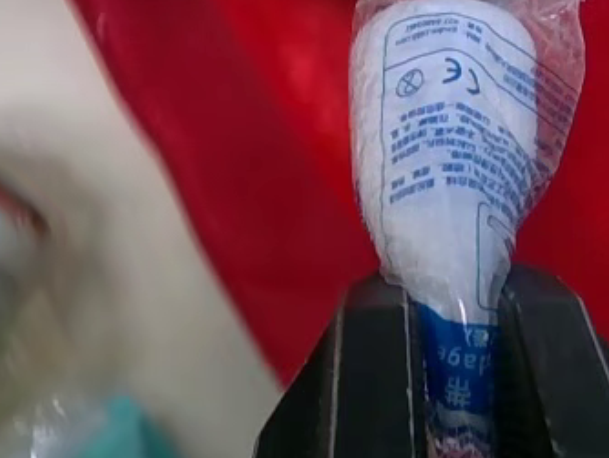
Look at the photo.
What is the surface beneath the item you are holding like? Red material beside a pale surface
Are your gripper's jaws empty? No, they are holding a plastic-wrapped item.
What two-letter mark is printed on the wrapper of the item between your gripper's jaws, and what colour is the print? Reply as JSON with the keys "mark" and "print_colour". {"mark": "CE", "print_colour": "blue"}
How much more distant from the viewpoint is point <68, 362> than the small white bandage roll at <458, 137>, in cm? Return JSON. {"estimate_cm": 4.5}
